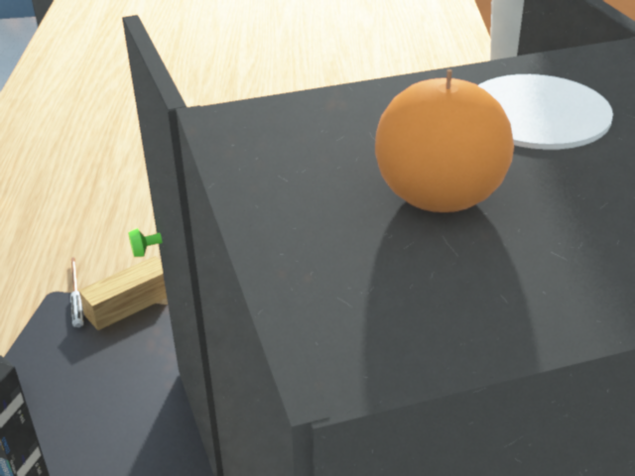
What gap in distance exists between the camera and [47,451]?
88.0 centimetres

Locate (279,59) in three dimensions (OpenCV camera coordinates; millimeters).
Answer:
(-70, -329, 1601)

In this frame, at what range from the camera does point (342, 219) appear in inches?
18.96

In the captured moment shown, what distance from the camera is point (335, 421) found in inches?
14.40

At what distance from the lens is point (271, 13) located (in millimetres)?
1772

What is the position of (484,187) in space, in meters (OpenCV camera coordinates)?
(0.087, -0.026, 0.455)

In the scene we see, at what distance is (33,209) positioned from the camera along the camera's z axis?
1.227 meters

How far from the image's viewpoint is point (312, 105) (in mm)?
587

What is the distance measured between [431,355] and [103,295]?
68.7cm

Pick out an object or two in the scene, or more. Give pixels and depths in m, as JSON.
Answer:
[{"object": "coaster", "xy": [551, 110], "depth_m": 0.568}]

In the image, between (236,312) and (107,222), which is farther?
(107,222)

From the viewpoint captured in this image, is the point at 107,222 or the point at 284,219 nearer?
the point at 284,219

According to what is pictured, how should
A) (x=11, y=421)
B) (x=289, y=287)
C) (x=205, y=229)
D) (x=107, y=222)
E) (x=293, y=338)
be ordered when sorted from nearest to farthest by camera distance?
(x=293, y=338) → (x=289, y=287) → (x=205, y=229) → (x=11, y=421) → (x=107, y=222)

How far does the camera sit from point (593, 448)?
0.435m

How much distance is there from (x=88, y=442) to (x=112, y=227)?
377 mm

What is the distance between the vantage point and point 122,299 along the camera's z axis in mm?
1024

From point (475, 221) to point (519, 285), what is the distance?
2.21 inches

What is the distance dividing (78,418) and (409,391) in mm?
621
